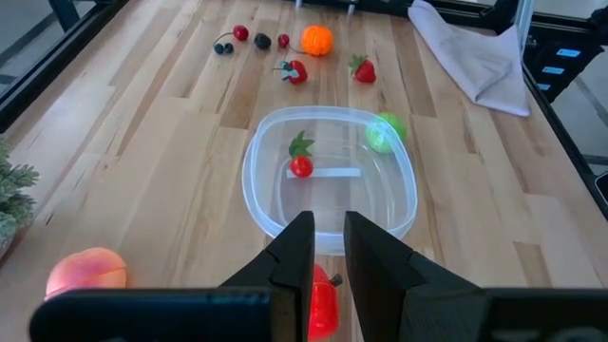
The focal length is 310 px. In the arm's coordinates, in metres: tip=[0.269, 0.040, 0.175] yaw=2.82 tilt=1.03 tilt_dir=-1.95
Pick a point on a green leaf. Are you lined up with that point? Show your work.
Green leaf: at (300, 147)
Going straight down, the gripper lands at: (297, 338)
Error right in the image ≈ -0.001 m
Error up in the image ≈ 0.205 m
Image right, in the arm's axes = (cos(yaw), sin(yaw)) = (cos(2.82), sin(2.82)) = (-0.949, 0.316)
Image up, in the arm's axes = (-sin(yaw), cos(yaw)) = (-0.316, -0.949)
Move = error right * image right + error up * image up = -0.001 * (-0.949, 0.316) + 0.205 * (-0.316, -0.949) = (-0.064, -0.195) m
New position = tip + move = (0.269, 0.040) + (-0.064, -0.195) = (0.205, -0.155) m
Length of the move = sqrt((-0.064)^2 + (-0.195)^2) = 0.205 m
Lined up (within 0.02 m)? 0.205 >= 0.02, so no
